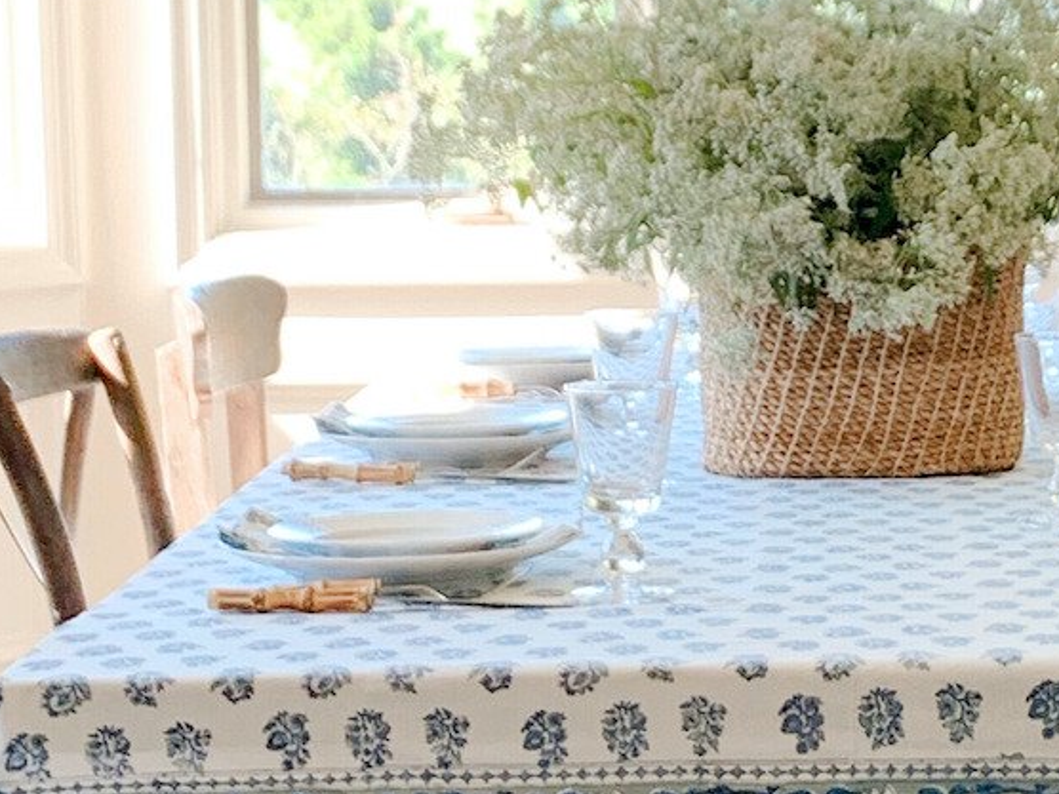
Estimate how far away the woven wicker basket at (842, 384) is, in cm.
281.4
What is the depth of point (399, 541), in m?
2.375
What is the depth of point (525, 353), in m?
3.438
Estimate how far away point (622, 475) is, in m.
2.375
